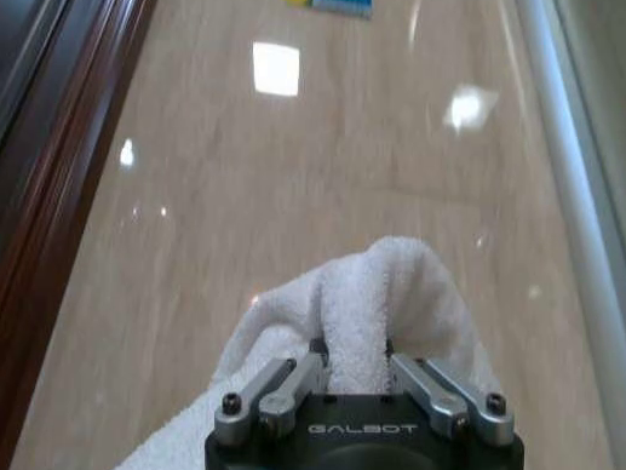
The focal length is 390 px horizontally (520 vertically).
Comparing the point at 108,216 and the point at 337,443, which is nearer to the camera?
the point at 337,443

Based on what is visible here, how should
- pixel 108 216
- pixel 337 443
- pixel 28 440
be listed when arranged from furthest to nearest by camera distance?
pixel 108 216 → pixel 28 440 → pixel 337 443

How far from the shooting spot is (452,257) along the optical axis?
432 mm

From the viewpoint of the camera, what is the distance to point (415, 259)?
0.20 metres

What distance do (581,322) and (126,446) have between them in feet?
1.52

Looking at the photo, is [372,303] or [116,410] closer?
[372,303]

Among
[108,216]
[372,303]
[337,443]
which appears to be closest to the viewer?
[337,443]

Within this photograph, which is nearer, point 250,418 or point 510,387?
point 250,418

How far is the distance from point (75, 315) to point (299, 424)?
0.33m

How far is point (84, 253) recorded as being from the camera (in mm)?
397

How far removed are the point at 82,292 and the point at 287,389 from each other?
1.053 ft

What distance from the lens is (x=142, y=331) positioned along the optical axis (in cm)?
37.4

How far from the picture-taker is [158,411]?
348 millimetres

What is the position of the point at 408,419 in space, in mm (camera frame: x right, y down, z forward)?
(33, 47, 133)

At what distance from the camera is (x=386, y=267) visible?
7.59 inches

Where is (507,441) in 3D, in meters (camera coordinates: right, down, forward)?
(0.062, 0.049, 0.123)

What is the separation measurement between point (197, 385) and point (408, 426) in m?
0.27

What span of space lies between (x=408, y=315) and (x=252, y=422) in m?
0.10

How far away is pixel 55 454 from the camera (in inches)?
13.12

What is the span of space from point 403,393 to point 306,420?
38 millimetres

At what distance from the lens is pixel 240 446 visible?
0.13m

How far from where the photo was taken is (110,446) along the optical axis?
0.34 metres

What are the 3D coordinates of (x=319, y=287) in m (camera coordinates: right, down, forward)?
(0.003, 0.020, 0.202)
